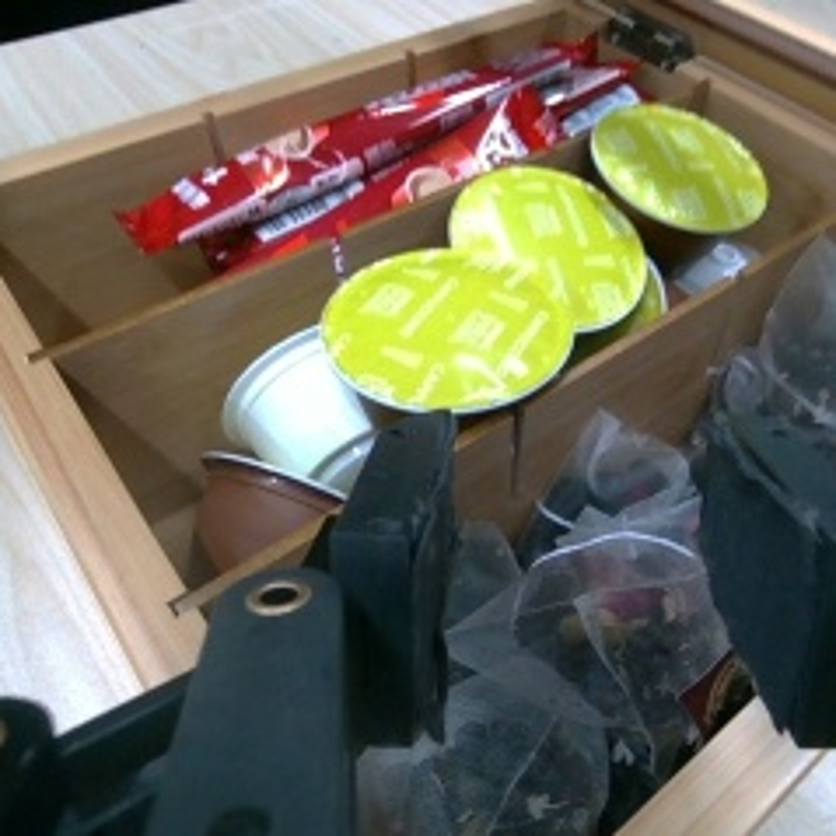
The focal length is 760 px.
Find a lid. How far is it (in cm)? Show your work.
Pixel: (449, 334)
Edges: (323, 330), (571, 330)
Size in the image = 571 - 323 = 248 px
Real size ≈ 5.2 cm
Depth = focal length * real size / size in the image = 760 * 5.2 / 248 = 15.9 cm
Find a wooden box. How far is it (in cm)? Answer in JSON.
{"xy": [113, 341], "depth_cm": 16.1}
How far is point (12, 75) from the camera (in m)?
0.37
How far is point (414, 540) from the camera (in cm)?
6.9
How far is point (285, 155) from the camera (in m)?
0.20
